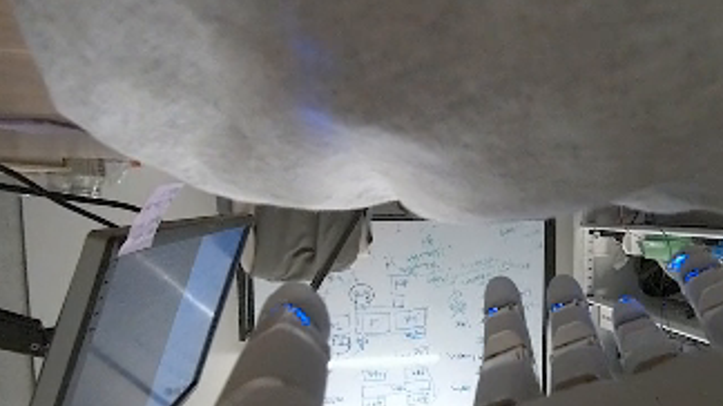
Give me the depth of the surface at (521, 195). 10.2 centimeters
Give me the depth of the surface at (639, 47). 6.7 centimeters
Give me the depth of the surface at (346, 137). 11.3 centimeters
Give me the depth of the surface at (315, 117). 11.1 centimeters
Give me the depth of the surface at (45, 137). 84.0 centimeters
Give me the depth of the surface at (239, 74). 12.7 centimeters
